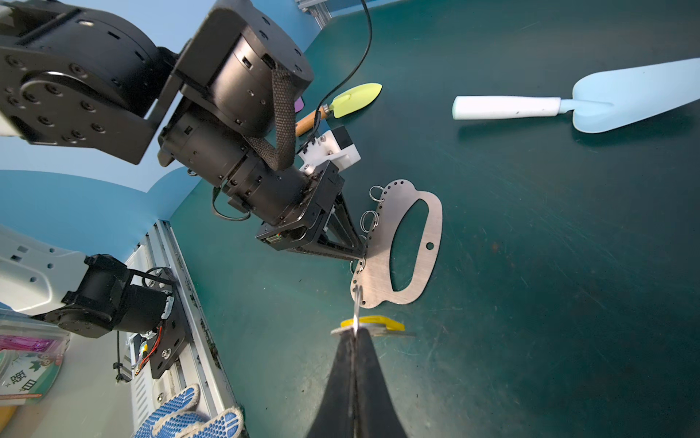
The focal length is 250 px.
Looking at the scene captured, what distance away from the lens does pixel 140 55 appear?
147 millimetres

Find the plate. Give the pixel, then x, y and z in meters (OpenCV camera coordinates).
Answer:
(379, 266), at (0.030, 0.069, 0.274)

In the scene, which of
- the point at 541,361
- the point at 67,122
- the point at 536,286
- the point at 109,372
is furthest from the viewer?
the point at 109,372

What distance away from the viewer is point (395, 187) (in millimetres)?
316

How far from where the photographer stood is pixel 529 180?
241 mm

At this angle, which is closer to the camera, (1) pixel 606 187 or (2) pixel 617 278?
(2) pixel 617 278

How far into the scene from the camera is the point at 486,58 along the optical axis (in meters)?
0.349

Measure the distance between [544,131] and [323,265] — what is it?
283 mm

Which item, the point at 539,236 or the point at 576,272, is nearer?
the point at 576,272

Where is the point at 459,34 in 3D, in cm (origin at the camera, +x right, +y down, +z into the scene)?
(17.7, -25.5, 40.5)

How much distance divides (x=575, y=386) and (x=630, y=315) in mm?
59

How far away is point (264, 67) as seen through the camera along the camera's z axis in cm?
15.6

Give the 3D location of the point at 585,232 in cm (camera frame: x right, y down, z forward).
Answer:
(18.9, 2.5, 19.9)

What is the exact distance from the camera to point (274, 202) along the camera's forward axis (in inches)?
8.08

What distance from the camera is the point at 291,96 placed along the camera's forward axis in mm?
167

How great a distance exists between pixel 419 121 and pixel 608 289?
25.9 centimetres

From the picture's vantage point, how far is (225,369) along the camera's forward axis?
31.1cm

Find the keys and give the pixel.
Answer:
(373,322)

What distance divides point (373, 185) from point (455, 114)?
12.9 centimetres
